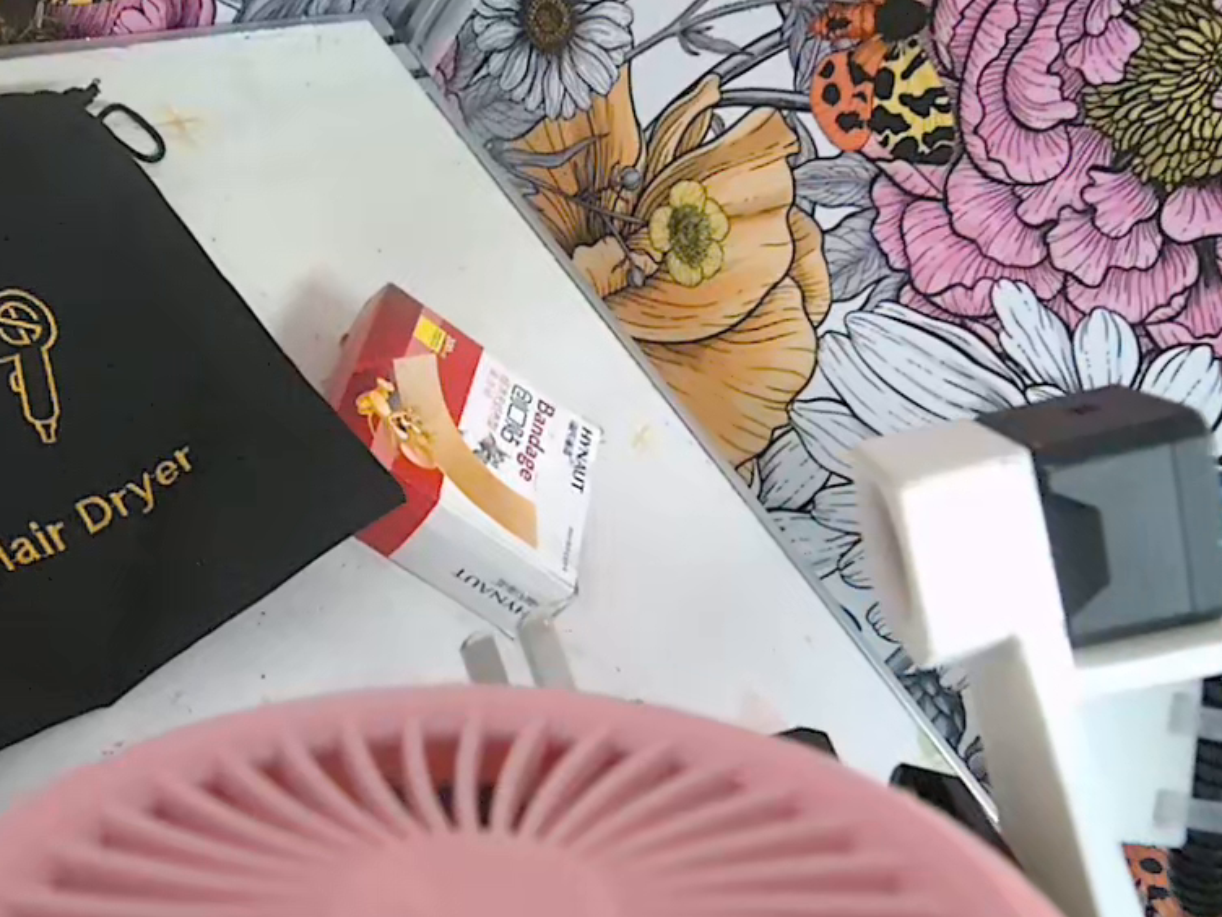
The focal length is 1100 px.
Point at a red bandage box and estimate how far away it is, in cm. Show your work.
Position in the image: (489, 457)
Edges: (332, 381), (580, 549)
Size in the image = √((580 − 332)² + (549 − 381)²) = 300 px
Actual size ≈ 13.6 cm
Distance = focal length × actual size ÷ size in the image = 1100 × 13.6 ÷ 300 = 49.9 cm
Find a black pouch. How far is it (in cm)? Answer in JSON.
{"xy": [34, 449], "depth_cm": 42.4}
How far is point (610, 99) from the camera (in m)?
0.752
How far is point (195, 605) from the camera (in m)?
0.416
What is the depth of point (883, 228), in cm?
67.6
